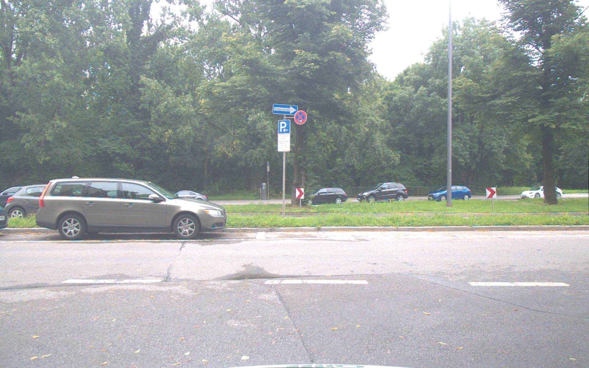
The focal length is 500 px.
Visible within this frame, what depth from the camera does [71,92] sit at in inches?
1681

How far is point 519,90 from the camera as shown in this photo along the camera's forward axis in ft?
97.0

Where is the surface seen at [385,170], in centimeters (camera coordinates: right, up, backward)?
(1002, 110, -5739)

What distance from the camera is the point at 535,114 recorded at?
92.8 ft

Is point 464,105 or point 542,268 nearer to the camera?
point 542,268

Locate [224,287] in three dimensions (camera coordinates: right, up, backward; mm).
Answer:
(-1091, -1480, -7247)

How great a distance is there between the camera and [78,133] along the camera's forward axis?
48679mm

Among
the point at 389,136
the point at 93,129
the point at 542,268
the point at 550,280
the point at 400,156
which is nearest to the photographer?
the point at 550,280

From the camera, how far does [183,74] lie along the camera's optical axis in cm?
4754

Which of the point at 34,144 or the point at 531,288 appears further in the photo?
the point at 34,144

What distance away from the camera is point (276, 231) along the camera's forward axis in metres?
14.7

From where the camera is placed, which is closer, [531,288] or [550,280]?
[531,288]

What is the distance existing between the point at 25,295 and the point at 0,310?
0.89 m

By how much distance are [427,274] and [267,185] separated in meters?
45.3

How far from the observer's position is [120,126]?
5748 centimetres

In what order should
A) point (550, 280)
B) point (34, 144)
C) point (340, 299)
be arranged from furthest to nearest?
1. point (34, 144)
2. point (550, 280)
3. point (340, 299)

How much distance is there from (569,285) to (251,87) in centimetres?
1705

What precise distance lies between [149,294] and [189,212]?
19.6 feet

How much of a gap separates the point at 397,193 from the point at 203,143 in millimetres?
20205

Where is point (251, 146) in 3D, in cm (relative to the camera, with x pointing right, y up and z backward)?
(-513, 353, -5286)

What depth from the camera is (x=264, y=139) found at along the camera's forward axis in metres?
44.9

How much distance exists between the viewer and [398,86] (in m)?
62.8

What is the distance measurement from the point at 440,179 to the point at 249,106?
3728 centimetres
